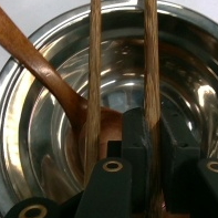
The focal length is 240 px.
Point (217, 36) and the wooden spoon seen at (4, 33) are 10 cm apart.
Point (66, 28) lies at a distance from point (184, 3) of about 11 cm.
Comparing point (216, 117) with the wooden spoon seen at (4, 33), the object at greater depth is point (216, 117).
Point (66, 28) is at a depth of 13 cm.
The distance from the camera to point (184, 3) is 19 cm.
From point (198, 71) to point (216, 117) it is 3 cm.
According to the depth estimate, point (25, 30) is 18 cm from the camera.
